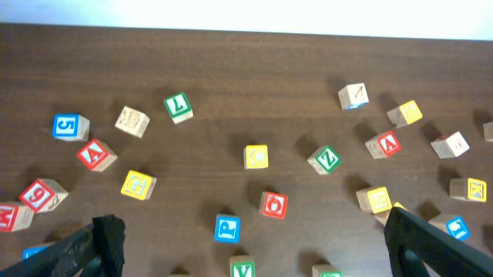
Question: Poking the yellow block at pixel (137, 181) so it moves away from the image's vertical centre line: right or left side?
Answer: right

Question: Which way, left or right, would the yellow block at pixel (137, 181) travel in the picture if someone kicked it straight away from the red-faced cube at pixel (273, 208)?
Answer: left

